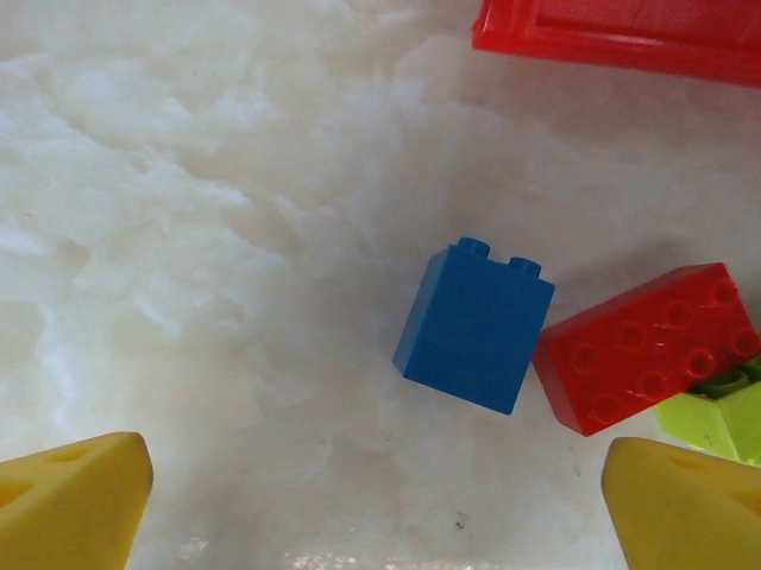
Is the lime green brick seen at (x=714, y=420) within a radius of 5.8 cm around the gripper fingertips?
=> nope
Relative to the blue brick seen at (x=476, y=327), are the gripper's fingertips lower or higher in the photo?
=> lower
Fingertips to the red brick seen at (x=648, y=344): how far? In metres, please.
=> 0.097 m
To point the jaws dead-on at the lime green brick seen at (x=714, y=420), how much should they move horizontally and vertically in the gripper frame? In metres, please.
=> right: 0.099 m and down: 0.022 m
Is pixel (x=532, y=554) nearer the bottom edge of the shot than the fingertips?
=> yep
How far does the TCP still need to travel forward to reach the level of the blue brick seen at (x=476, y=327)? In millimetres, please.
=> 41 mm
